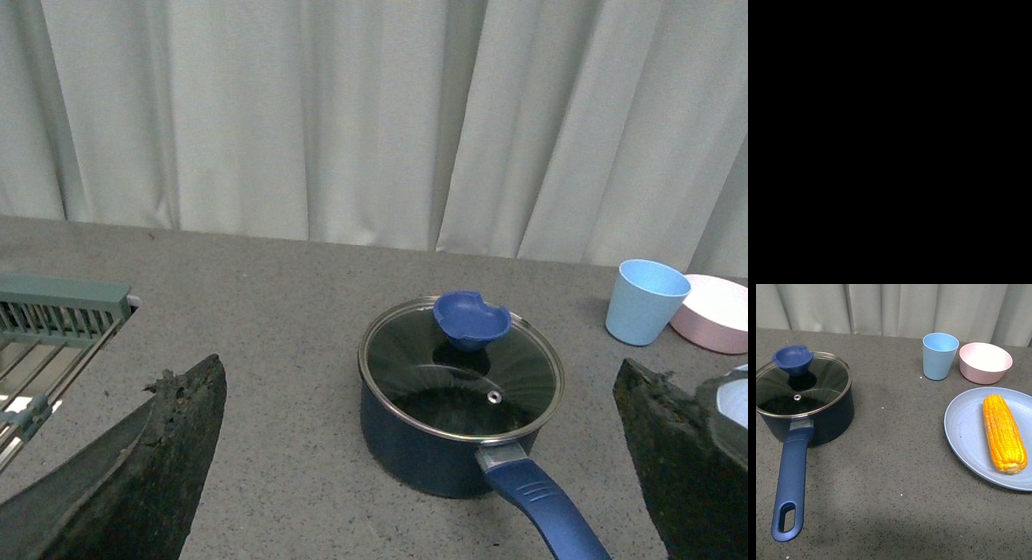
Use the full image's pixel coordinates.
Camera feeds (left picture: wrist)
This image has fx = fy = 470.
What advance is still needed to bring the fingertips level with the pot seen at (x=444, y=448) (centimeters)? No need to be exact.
15 centimeters.

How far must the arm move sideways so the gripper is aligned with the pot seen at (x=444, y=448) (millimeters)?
40 millimeters to the right.

